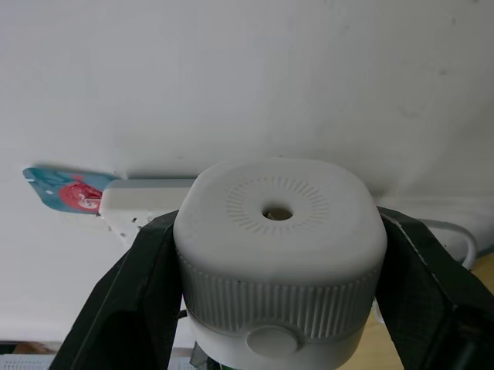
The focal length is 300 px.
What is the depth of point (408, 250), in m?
0.069
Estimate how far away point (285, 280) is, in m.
0.065
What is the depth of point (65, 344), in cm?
5.6
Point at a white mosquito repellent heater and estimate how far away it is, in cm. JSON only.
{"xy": [280, 238], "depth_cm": 7.1}
